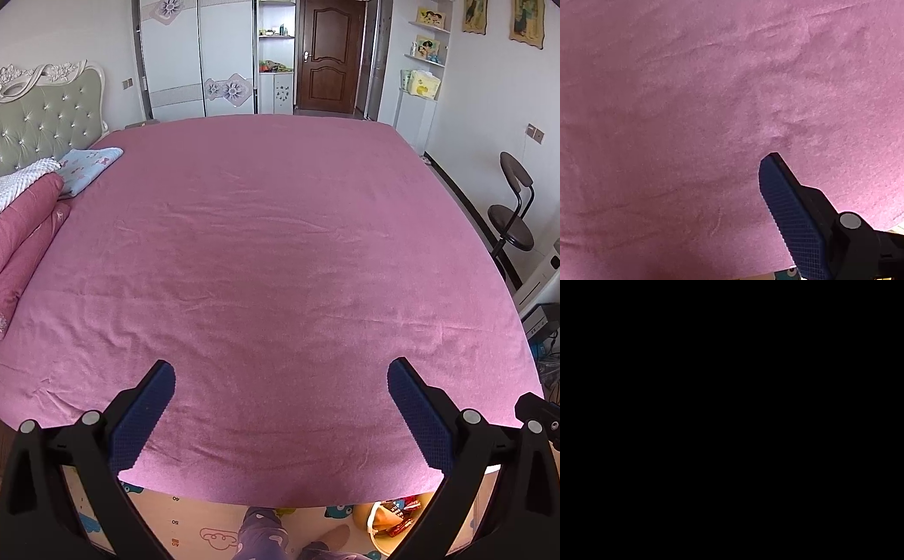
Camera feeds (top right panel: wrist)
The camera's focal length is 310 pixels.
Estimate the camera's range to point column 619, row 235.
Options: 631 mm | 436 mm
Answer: 436 mm
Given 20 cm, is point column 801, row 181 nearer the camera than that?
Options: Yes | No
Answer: No
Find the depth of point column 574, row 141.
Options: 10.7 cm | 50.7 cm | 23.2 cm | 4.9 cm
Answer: 50.7 cm
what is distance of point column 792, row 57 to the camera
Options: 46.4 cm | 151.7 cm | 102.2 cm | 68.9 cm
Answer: 46.4 cm
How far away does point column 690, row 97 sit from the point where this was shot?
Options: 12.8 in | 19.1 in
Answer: 19.1 in
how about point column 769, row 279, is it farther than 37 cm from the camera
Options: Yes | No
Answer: Yes
